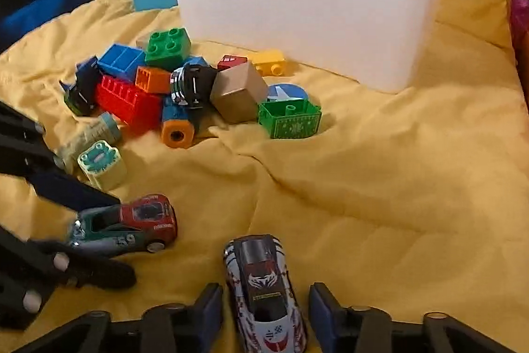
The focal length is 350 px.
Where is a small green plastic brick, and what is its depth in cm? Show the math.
Position in the image: (292, 119)
Endpoints: (258, 118), (320, 118)
Apparent span = 320 − 258 = 62 px
Real span ≈ 4.0 cm
Depth = focal length × real span ÷ apparent span = 350 × 4.0 ÷ 62 = 22.6 cm
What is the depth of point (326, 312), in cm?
11.0
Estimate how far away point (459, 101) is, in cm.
24.7
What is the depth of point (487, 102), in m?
0.249
